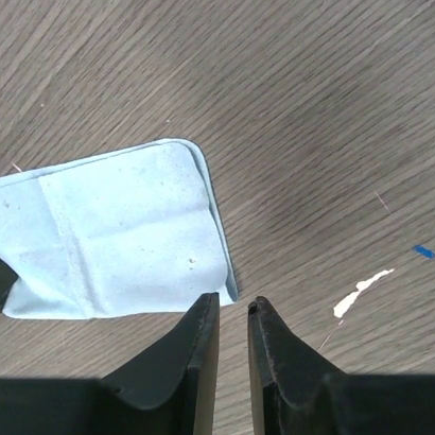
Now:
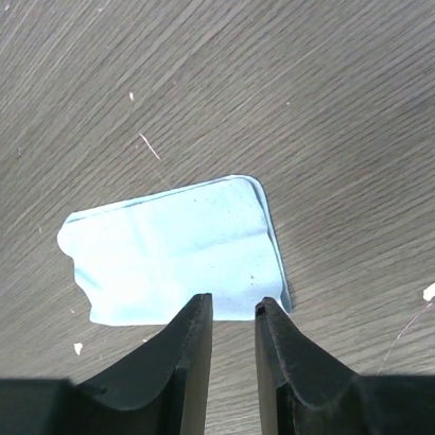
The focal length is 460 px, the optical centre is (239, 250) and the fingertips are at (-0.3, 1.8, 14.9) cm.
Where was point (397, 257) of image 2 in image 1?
[302, 276]
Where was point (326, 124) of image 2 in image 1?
[211, 141]
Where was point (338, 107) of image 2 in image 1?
[222, 121]
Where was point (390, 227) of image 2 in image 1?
[292, 245]
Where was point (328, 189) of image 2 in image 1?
[223, 210]
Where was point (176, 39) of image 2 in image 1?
[37, 57]
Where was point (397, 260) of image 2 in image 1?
[302, 279]
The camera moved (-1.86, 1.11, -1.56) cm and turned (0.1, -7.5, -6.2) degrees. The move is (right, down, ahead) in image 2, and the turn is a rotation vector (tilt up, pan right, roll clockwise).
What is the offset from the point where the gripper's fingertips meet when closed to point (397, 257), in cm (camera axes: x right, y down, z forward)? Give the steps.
Match in image 1: (302, 276)
Lens distortion: small
Without the rotation = (302, 276) rotated by (-0.1, 7.5, 6.2) degrees = (361, 288)
Shift in x = 361 − 397 = -36 px
Pixels from centre = 361 − 239 = 122 px
Depth = (focal length × move right − pixels from centre × move ahead) ÷ shift = (460 × (-1.86) − 122 × (-1.56)) ÷ (-36) = (-855.6 − (-190.32)) ÷ (-36) = -665.28 ÷ (-36) = 18.5 cm
Right of the camera = (x − centre x) × depth ÷ focal length = (397 − 239) × 18.5 ÷ 460 = 6.4 cm
Down from the camera = (y − centre y) × depth ÷ focal length = (257 − 250) × 18.5 ÷ 460 = 0.3 cm
Offset = (right, down, depth) − fingertips = (6.4, 0.3, 18.5) − (-0.3, 1.8, 14.9) = (6.7, -1.5, 3.6) cm
Would closing now pinch that exact spot? no
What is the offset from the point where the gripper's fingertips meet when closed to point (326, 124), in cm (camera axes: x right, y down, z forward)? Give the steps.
Match in image 1: (211, 141)
Lens distortion: small
Without the rotation = (211, 141) rotated by (-0.1, 7.5, 6.2) degrees = (283, 142)
Shift in x = 283 − 326 = -43 px
Pixels from centre = 283 − 239 = 44 px
Depth = (focal length × move right − pixels from centre × move ahead) ÷ shift = (460 × (-1.86) − 44 × (-1.56)) ÷ (-43) = (-855.6 − (-68.64)) ÷ (-43) = -786.96 ÷ (-43) = 18.3 cm
Right of the camera = (x − centre x) × depth ÷ focal length = (326 − 239) × 18.3 ÷ 460 = 3.5 cm
Down from the camera = (y − centre y) × depth ÷ focal length = (124 − 250) × 18.3 ÷ 460 = -5.0 cm
Offset = (right, down, depth) − fingertips = (3.5, -5.0, 18.3) − (-0.3, 1.8, 14.9) = (3.8, -6.8, 3.4) cm
Would closing now pinch that exact spot? no
